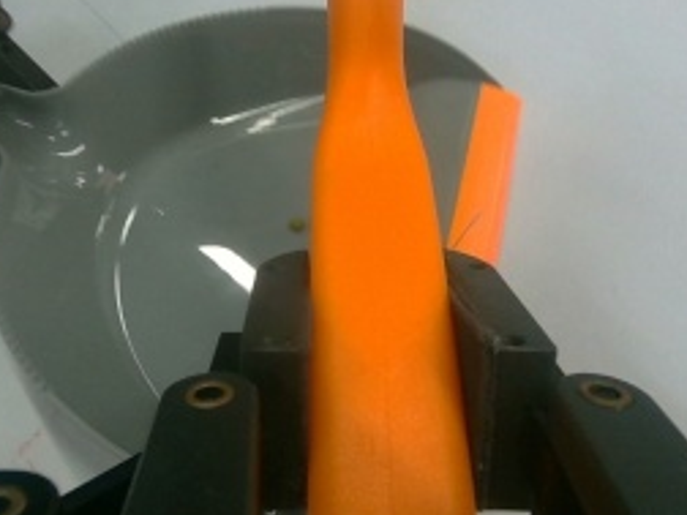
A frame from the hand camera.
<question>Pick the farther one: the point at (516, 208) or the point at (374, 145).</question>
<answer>point at (516, 208)</answer>
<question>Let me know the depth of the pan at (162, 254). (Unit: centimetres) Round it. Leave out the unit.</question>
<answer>20</answer>
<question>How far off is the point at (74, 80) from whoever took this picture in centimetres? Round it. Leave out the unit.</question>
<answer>20</answer>
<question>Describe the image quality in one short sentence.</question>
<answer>The image is low-resolution and slightly blurry, with bright reflections on the shiny grey surface.</answer>
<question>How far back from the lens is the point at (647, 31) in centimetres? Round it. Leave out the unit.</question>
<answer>25</answer>
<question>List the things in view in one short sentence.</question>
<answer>A dark gripper, a long orange handle-like object, a shiny grey rounded dish or pan, a flat orange piece at its edge, a tiny greenish-brown bit and a pale surface are in view.</answer>
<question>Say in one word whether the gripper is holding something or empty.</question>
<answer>Holding</answer>
